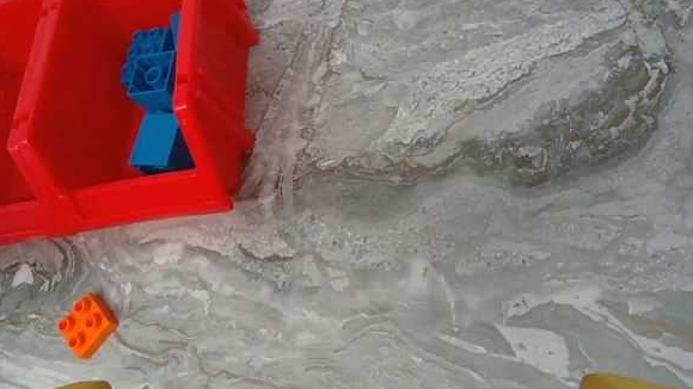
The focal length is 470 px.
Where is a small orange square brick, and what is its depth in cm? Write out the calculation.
Position in the image: (87, 325)
Edge pixels: (69, 345), (106, 303)
Apparent size = sqrt((106 - 69)^2 + (345 - 303)^2) = 56 px
Physical size: about 3.5 cm
Distance from the camera = focal length * physical size / apparent size = 470 * 3.5 / 56 = 29.4 cm
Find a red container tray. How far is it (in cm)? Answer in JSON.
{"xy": [209, 10], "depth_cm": 28.4}
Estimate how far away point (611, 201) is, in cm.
23.5
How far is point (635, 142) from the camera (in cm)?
24.0
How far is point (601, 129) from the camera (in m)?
0.25
